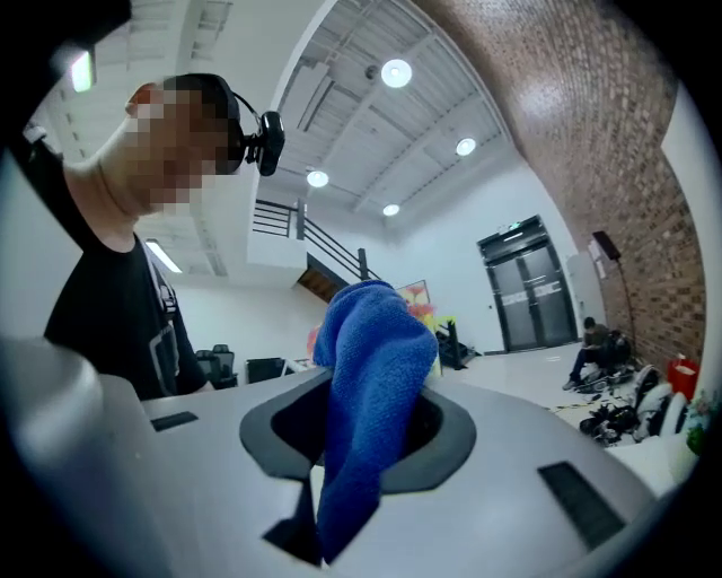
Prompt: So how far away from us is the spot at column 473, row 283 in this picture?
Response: ~174.9 in.

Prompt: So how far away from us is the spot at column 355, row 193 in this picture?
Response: ~229.1 in.

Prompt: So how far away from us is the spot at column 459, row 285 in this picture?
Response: ~187.5 in.

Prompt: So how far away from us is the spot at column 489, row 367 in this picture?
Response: ~119.8 in.

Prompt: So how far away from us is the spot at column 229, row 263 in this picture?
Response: ~98.3 in.

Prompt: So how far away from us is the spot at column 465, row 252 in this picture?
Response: ~183.8 in.

